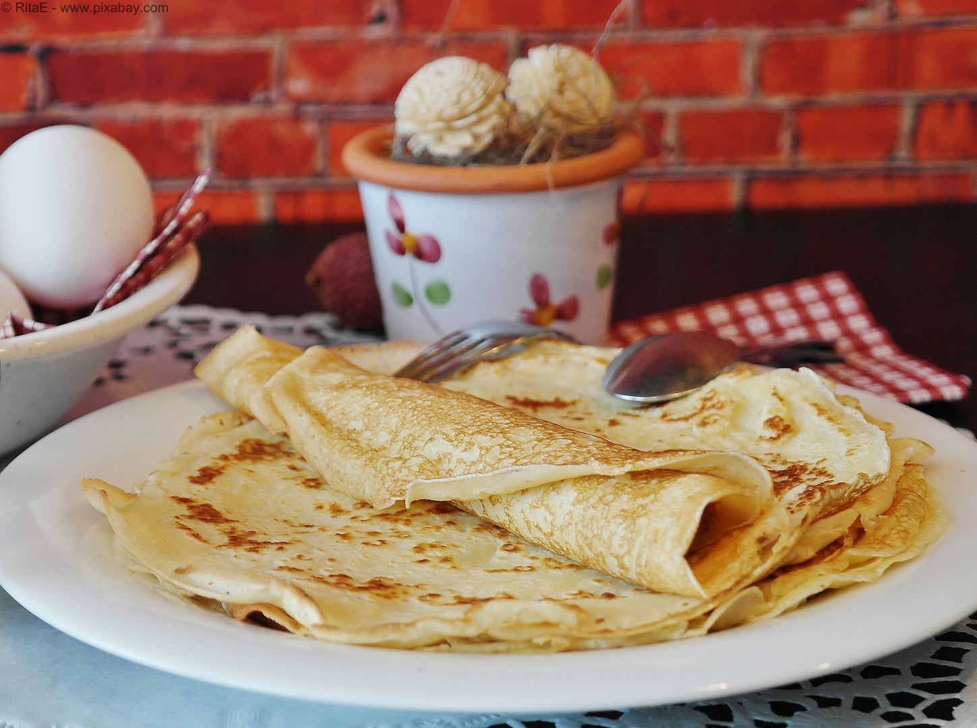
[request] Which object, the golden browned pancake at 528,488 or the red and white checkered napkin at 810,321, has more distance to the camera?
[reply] the red and white checkered napkin
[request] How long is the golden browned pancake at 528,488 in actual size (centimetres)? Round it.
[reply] 21 centimeters
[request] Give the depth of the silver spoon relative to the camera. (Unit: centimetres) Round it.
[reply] 48 centimeters
